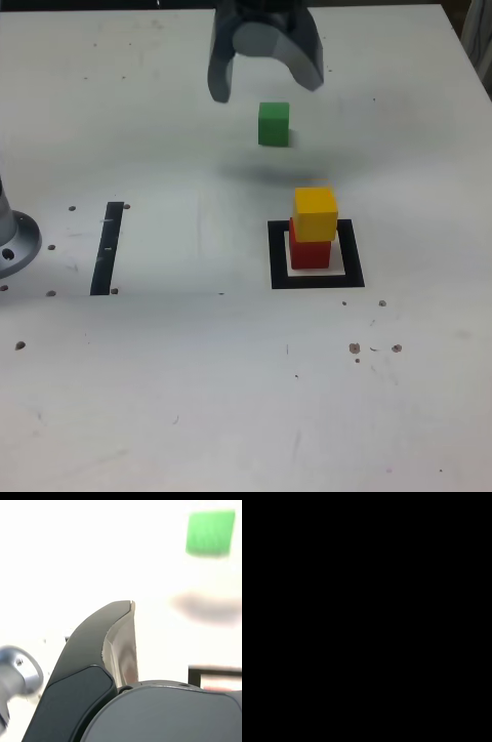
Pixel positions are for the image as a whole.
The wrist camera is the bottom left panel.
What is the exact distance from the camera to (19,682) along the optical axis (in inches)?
14.11

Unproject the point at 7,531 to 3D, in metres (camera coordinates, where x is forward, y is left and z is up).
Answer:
(0.282, 0.157, 0.125)

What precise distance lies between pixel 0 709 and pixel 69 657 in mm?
315

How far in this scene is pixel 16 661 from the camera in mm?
357

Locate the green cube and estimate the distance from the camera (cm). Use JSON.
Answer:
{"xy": [210, 533], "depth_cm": 20.7}

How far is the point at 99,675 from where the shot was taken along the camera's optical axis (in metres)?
0.070

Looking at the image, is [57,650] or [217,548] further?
[57,650]

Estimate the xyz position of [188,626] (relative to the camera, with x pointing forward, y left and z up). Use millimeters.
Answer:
(257, -90, -8)

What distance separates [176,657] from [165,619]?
0.061 m

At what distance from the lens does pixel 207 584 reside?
231 millimetres

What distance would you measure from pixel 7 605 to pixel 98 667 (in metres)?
0.318

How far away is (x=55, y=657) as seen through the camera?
13.58 inches

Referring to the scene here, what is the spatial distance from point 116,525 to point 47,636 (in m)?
0.207

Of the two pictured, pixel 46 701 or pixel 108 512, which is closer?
pixel 46 701

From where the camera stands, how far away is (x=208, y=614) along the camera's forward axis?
243 millimetres

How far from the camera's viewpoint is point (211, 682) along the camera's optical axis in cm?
27.6

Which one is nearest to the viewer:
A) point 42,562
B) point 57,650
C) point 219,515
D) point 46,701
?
point 46,701

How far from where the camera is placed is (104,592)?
10.78 inches
